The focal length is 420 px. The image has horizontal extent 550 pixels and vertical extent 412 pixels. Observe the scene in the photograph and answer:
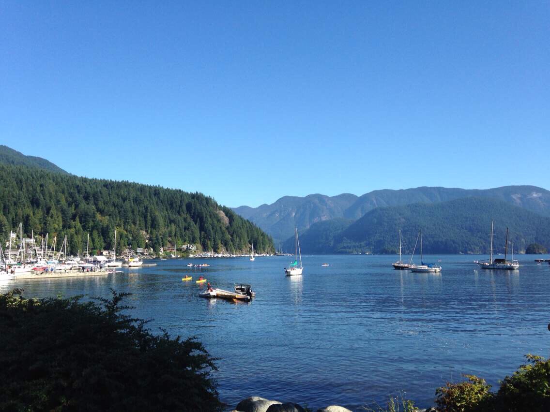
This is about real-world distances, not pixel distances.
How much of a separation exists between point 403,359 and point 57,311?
21799mm

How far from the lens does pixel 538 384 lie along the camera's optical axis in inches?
444

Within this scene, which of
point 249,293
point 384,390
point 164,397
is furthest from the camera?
point 249,293

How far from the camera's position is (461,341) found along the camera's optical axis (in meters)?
33.9

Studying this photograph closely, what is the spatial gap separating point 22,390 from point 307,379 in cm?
1600

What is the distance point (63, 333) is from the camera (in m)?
13.8

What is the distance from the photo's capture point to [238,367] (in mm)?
27062

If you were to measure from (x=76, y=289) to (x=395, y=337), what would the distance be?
61.4 meters

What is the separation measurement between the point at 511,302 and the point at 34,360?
60589mm

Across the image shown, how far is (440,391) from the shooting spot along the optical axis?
14750 millimetres

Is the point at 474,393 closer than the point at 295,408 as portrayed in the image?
Yes

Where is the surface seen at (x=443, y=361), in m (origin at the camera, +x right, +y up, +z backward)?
(11.04, -10.18, -27.75)

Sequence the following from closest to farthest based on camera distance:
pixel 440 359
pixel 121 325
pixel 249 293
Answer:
pixel 121 325 → pixel 440 359 → pixel 249 293

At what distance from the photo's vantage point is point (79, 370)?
1215cm

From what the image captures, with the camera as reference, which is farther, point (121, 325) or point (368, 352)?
point (368, 352)

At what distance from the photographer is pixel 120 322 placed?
15312mm

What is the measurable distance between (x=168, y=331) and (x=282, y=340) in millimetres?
10447

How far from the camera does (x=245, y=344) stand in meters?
33.6

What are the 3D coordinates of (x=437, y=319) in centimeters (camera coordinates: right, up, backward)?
(1724, -1205, -4503)

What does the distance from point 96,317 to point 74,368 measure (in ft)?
9.69

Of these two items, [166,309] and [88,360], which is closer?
[88,360]

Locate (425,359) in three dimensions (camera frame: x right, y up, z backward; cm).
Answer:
(1005, -1024, -2827)

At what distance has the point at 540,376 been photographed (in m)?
11.9
